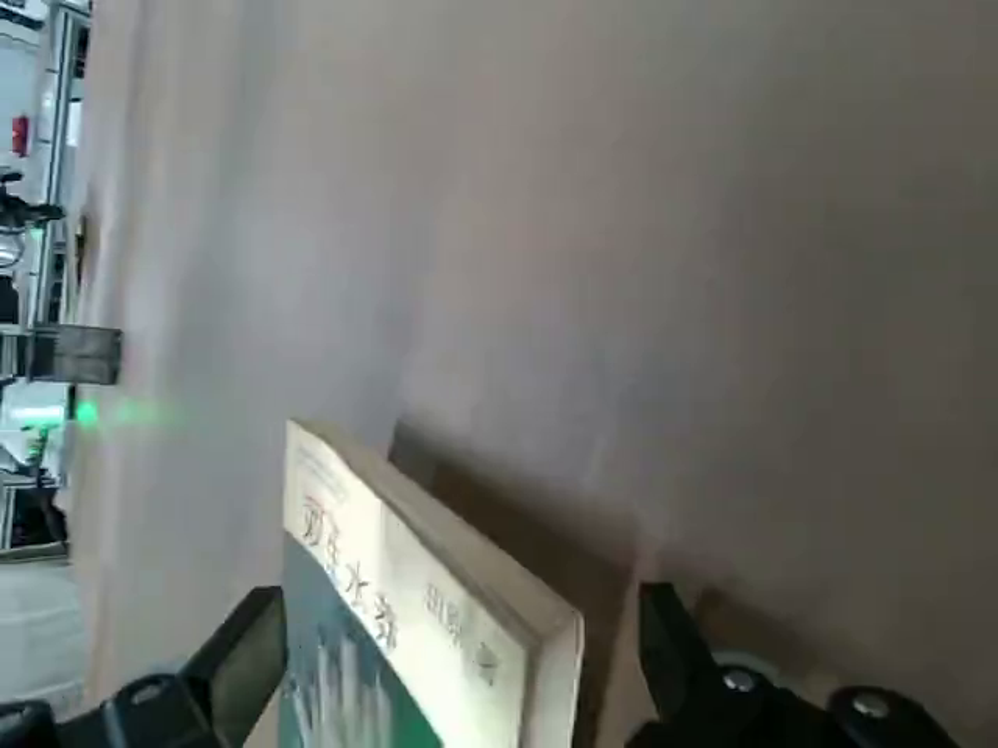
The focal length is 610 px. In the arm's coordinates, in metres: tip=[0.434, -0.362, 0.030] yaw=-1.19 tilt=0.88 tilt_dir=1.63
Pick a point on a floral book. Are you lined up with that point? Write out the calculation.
Floral book: pixel (428, 642)
Going straight down, the gripper lands at: (467, 588)
Error right in the image ≈ -0.007 m
Error up in the image ≈ -0.014 m
Image right, in the arm's axes = (cos(yaw), sin(yaw)) = (cos(-1.19), sin(-1.19)) = (0.372, -0.928)
Image up, in the arm's axes = (-sin(yaw), cos(yaw)) = (0.928, 0.372)
Move = error right × image right + error up × image up = -0.007 × (0.372, -0.928) + (-0.014) × (0.928, 0.372) = (-0.016, 0.001) m
Goal = tip + move = (0.434, -0.362) + (-0.016, 0.001) = (0.418, -0.361) m
Length of the move = √((-0.016)² + 0.001²) = 0.016 m
Lined up (within 0.02 m)? 0.016 < 0.02, so yes
